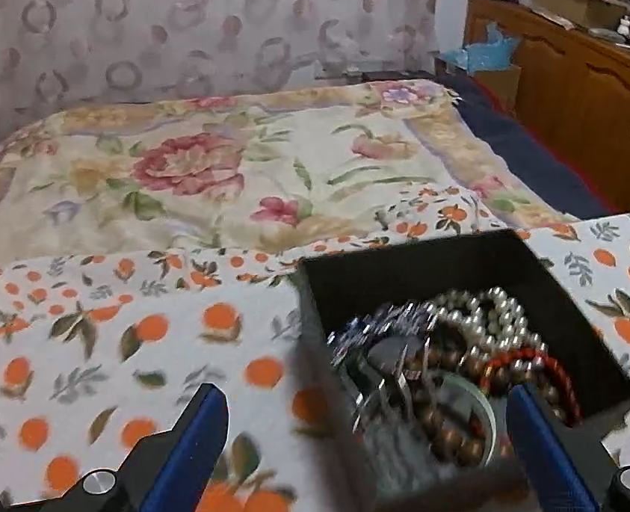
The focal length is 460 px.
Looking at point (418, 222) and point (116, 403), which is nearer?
point (116, 403)

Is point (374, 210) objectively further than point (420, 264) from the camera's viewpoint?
Yes

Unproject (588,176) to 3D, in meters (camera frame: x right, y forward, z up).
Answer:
(0.991, 1.451, 0.303)

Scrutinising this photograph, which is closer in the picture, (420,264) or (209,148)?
(420,264)

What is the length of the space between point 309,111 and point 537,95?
3.397ft

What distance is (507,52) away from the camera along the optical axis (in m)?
1.66

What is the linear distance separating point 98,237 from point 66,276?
0.24m

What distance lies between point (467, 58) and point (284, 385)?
5.786ft

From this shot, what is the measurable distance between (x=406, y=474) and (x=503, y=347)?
8.8 centimetres

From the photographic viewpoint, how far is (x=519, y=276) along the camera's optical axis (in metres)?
0.24

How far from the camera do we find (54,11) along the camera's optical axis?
145.9 centimetres

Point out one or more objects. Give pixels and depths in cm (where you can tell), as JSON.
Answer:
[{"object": "black box", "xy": [569, 344], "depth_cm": 20.7}, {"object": "orange-print cloth", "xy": [71, 359], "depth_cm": 24.7}, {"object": "pale green bangle", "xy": [490, 431]}, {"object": "silver hair comb", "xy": [392, 329], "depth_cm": 21.8}]

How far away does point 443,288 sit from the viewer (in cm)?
26.1

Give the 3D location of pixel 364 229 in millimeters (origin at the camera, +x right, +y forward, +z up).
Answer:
(84, 785, 46)

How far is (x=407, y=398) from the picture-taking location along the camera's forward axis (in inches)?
8.15

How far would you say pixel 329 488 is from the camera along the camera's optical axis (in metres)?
0.19

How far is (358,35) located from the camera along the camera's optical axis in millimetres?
1896

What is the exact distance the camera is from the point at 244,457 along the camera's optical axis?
8.10 inches
